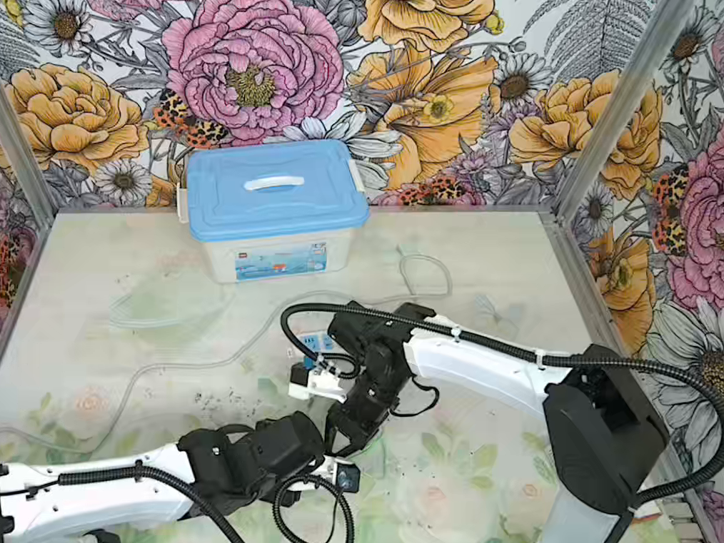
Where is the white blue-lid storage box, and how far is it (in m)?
(259, 210), 0.999 m
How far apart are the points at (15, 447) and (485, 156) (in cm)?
106.6
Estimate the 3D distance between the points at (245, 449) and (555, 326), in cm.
71.1
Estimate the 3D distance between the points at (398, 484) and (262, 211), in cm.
51.4
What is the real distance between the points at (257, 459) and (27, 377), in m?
0.566
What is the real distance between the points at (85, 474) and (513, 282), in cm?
90.8
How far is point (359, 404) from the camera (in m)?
0.738
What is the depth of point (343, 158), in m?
1.087
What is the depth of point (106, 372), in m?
0.980
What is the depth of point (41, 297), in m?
1.102
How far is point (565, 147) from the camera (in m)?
1.159
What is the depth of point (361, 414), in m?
0.738
